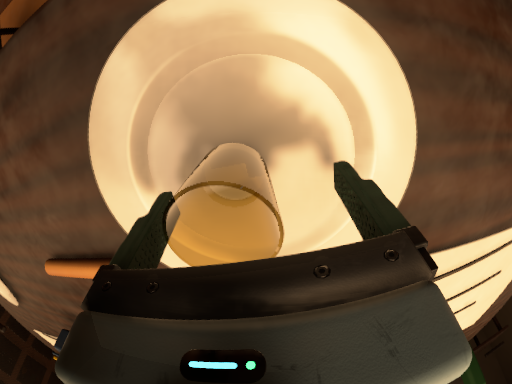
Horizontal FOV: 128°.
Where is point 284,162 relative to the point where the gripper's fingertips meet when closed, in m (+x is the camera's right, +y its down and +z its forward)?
(0.023, -0.020, 0.011)

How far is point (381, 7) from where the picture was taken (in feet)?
0.352

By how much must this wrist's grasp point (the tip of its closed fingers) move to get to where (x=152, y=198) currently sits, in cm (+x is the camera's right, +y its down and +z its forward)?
(-8.2, 0.7, 2.3)

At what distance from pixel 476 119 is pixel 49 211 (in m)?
0.476

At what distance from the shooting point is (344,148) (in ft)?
0.518

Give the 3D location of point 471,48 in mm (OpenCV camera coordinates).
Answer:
(191, -127, 109)

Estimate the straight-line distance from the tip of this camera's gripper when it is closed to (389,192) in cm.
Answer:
11.2

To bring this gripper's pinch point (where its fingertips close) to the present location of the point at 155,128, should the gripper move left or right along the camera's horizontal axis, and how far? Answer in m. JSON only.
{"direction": "left", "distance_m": 0.070}

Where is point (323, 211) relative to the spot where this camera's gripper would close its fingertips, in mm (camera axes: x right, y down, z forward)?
(59, 18, 33)

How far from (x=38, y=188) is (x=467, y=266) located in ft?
1.947

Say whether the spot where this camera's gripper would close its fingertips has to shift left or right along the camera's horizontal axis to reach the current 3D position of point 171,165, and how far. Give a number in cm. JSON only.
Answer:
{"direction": "left", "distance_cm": 6.1}

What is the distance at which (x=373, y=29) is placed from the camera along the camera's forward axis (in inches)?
4.17

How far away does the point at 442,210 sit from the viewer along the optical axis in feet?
0.632

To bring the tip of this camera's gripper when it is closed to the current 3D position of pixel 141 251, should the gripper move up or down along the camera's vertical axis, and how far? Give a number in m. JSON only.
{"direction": "down", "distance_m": 0.032}

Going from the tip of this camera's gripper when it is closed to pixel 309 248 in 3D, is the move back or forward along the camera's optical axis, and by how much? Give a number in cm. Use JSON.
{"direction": "forward", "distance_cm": 4.4}

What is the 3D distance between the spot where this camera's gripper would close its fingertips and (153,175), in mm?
81

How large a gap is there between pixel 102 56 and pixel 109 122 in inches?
2.14

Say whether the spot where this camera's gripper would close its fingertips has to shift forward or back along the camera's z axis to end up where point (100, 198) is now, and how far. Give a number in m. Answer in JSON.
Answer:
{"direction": "forward", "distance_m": 0.034}

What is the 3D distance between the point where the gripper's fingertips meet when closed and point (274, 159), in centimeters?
2.9

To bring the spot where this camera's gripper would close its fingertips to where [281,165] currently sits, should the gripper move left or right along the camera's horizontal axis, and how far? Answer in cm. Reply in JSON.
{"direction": "right", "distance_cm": 2.1}
